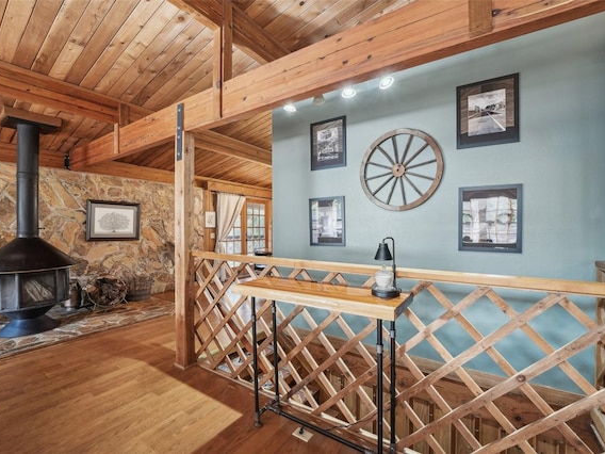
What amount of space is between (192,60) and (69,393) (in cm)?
305

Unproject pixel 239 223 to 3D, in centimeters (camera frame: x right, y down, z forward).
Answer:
(-149, -9, 653)

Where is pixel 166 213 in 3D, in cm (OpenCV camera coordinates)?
(-258, -25, 530)

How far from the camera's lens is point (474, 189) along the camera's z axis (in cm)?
226

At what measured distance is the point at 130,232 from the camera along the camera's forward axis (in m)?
4.77

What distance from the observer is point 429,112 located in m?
2.45

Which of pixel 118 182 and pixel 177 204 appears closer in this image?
pixel 177 204

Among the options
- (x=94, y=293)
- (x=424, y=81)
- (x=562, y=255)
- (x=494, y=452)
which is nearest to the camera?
(x=494, y=452)

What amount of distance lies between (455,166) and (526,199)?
0.57 meters

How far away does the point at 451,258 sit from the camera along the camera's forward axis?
2.38m

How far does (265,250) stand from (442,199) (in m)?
4.75

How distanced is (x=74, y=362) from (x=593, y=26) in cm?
483

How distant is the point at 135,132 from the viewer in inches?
116

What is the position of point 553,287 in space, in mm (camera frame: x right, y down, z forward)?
(1059, 254, 1143)

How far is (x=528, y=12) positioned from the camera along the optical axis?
1.06 meters

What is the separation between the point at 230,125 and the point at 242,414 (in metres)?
3.71

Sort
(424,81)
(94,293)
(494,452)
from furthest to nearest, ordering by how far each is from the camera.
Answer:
(94,293) > (424,81) > (494,452)

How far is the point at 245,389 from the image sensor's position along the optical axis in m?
2.10

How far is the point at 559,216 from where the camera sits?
1.99m

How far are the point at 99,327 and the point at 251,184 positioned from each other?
4278 millimetres

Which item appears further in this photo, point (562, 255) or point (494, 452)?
point (562, 255)

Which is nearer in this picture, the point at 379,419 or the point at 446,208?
the point at 379,419

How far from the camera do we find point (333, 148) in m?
3.02
